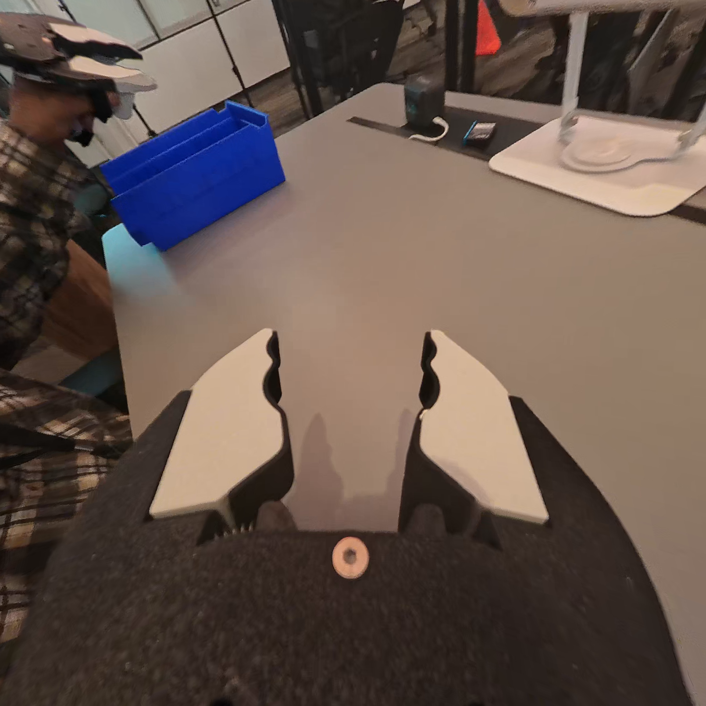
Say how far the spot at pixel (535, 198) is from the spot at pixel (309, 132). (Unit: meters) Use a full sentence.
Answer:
Between the spot at pixel (535, 198) and the spot at pixel (309, 132), the distance is 0.543 meters.
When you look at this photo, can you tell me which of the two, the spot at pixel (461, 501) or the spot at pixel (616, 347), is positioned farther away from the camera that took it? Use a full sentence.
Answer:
Of the spot at pixel (461, 501) and the spot at pixel (616, 347), the more distant from the viewpoint is the spot at pixel (616, 347).
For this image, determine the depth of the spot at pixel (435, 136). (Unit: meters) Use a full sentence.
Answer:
The spot at pixel (435, 136) appears at a camera distance of 0.520 meters.
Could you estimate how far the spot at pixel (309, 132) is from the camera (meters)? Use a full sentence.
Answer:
By my estimate, the spot at pixel (309, 132) is 0.673 meters from the camera.
